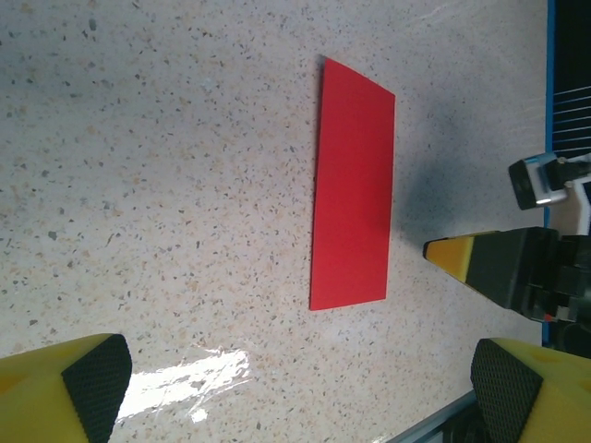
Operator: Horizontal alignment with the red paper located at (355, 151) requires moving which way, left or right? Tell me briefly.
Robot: Right!
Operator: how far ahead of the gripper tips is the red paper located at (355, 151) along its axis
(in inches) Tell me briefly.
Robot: About 9.0 inches, forward only.
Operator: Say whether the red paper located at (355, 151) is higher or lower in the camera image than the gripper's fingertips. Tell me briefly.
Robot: In the camera image, the red paper located at (355, 151) appears higher than the gripper's fingertips.
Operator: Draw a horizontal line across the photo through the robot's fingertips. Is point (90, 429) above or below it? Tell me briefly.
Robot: In the photo, point (90, 429) is below the robot's fingertips.
